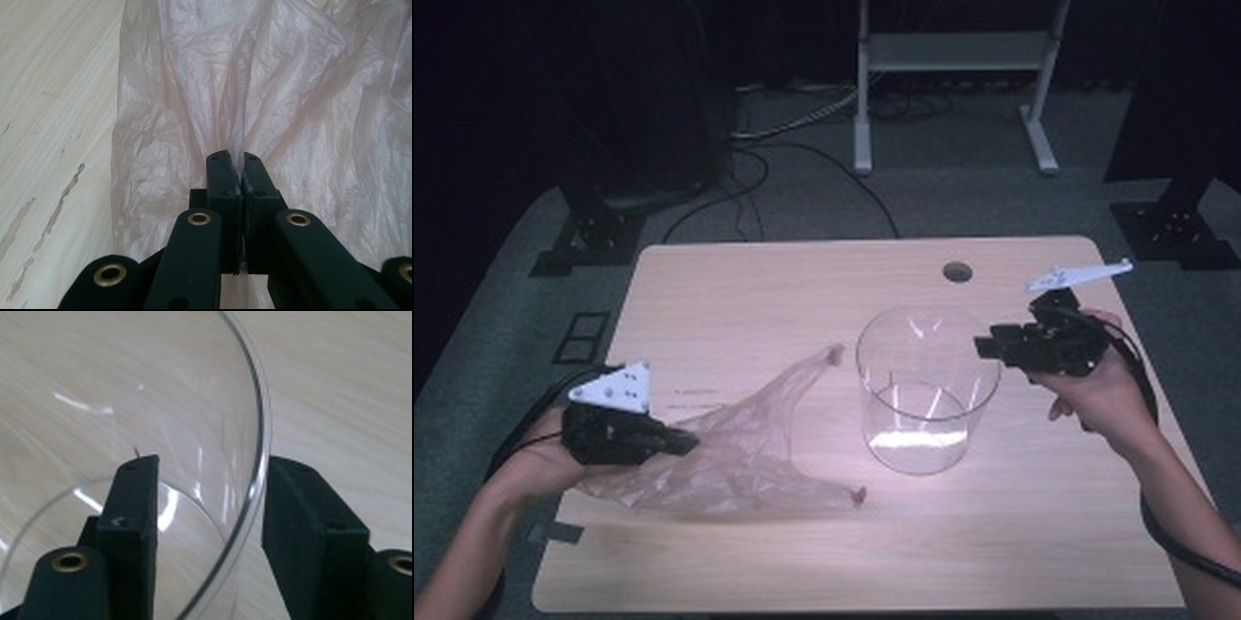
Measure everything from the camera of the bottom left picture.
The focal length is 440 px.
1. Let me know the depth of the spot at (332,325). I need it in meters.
0.356
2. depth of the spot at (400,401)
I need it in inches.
12.4
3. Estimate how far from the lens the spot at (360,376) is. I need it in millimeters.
328
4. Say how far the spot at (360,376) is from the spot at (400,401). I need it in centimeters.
3.3
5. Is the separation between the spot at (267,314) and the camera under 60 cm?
Yes
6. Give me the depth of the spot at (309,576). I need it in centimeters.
7.9
